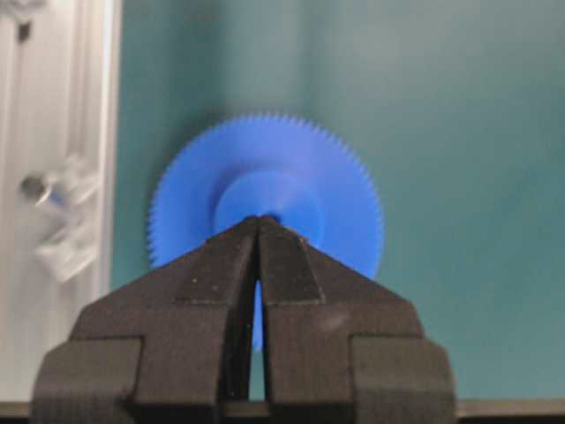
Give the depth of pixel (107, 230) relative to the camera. Somewhere near 0.286 m.
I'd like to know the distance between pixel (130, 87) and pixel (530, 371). Somewhere around 0.261 m.
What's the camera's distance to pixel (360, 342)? Depth: 0.086 m.
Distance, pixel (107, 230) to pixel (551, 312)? Best guess: 0.236 m.
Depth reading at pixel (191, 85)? 0.316 m or so.
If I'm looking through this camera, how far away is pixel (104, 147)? Depth: 0.285 m.
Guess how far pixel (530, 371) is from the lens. Its depth is about 0.289 m.
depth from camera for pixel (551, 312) Close to 0.296 m.
